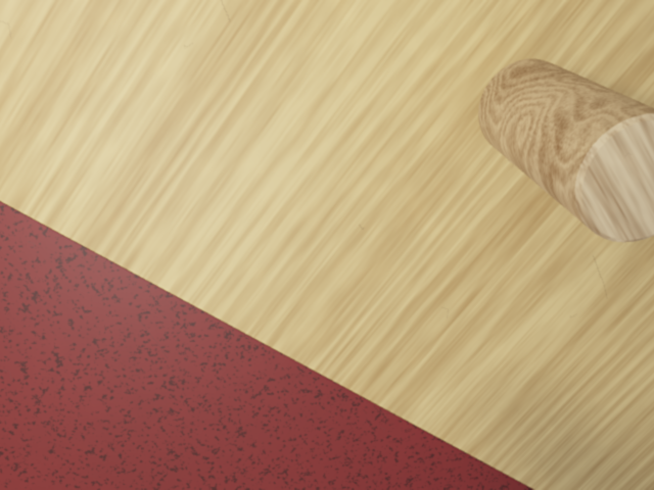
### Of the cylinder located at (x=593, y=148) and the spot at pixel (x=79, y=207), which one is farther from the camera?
The spot at pixel (x=79, y=207) is the more distant one.

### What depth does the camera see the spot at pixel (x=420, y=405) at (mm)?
293 mm, roughly.

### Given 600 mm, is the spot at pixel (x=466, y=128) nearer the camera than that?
yes

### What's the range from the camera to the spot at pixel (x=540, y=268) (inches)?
Looks like 10.7 in.

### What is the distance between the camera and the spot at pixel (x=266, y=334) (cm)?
Roughly 26.9 cm.

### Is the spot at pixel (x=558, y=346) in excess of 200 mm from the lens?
yes

